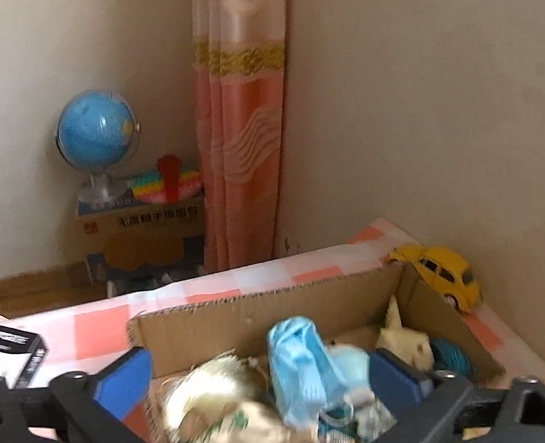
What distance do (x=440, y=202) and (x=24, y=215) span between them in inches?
43.99

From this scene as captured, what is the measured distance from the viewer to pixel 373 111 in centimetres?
53.0

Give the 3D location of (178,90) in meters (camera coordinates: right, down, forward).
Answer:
(-0.270, -0.387, 1.055)

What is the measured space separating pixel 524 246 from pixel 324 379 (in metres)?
0.257

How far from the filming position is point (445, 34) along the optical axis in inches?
14.71

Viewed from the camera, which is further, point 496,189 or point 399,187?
point 399,187

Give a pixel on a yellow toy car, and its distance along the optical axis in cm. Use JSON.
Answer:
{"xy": [444, 276], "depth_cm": 36.9}

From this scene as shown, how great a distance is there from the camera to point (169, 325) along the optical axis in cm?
24.9

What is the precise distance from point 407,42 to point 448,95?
99 millimetres

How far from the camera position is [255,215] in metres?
0.856

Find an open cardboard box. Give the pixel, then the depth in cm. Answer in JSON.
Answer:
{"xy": [213, 323], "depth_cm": 26.4}

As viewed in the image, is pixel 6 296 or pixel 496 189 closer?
pixel 496 189

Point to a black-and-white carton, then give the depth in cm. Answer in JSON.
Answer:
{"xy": [3, 358], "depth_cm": 24.9}

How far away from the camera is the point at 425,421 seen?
6.7 cm

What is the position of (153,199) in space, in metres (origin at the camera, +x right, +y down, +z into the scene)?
(-0.298, -0.058, 0.933)

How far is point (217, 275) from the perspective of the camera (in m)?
0.395

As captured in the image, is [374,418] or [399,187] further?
[399,187]

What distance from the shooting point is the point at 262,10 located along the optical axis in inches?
25.60

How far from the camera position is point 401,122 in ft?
1.570

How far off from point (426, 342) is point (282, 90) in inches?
24.35

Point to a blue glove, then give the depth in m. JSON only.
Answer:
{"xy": [300, 368], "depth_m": 0.230}
